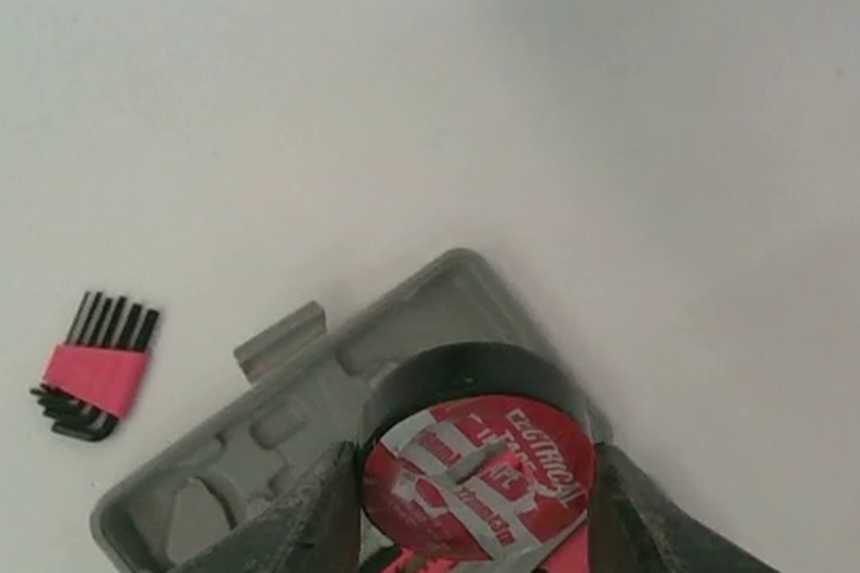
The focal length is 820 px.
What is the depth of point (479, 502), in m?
0.139
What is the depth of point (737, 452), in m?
0.432
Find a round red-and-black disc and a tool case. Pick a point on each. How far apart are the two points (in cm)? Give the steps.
Round red-and-black disc: at (477, 456), depth ≈ 13.3 cm
Tool case: at (170, 523), depth ≈ 32.6 cm
Offset across the image ≈ 13.3 cm
Depth offset = 32.6 - 13.3 = 19.3 cm
Straight-line distance = √(offset across the image² + depth offset²) = √(13.3² + 19.3²) = 23.4 cm
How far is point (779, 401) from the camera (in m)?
0.448
